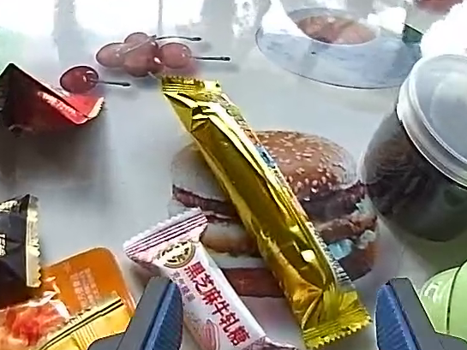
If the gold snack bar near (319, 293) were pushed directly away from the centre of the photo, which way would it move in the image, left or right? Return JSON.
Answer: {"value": "right"}
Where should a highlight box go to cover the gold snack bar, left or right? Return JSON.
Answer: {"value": "right"}
